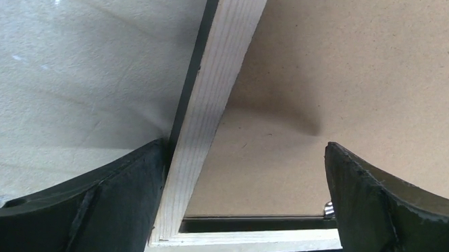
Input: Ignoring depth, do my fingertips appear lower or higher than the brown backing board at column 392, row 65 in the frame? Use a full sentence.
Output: In the frame, the fingertips appear lower than the brown backing board at column 392, row 65.
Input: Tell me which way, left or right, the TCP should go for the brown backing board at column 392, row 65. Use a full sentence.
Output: In this image, the brown backing board at column 392, row 65 sits on the gripper's right.
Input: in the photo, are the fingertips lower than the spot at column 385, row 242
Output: No.
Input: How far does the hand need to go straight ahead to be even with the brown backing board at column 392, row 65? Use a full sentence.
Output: To be level with the brown backing board at column 392, row 65, the gripper must still advance 33 mm.
